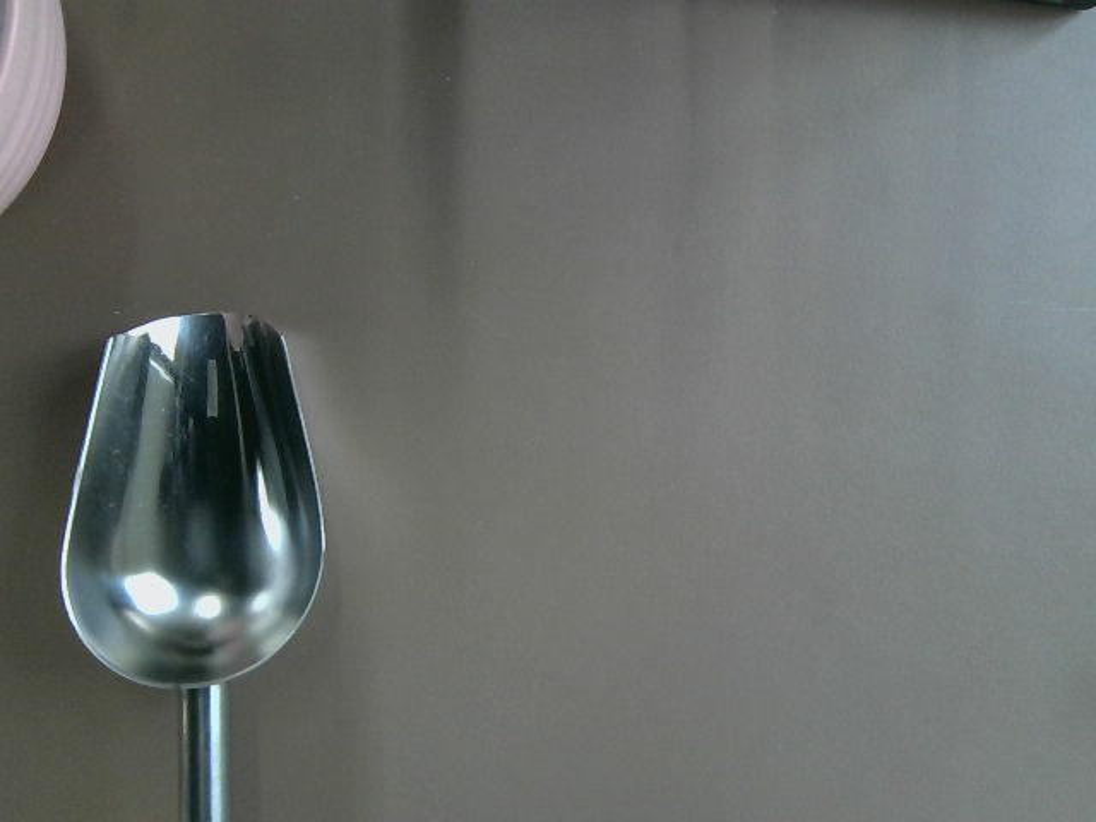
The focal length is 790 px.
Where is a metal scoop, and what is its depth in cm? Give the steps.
Pixel: (192, 557)
Edges: (65, 540), (316, 588)
Apparent span = sqrt((316 - 65)^2 + (588 - 540)^2) = 256 px
Physical span ≈ 9.8 cm
Distance from the camera = focal length * physical span / apparent span = 790 * 9.8 / 256 = 30.2 cm
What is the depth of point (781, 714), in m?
0.376
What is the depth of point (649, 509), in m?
0.367
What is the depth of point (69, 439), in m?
0.341
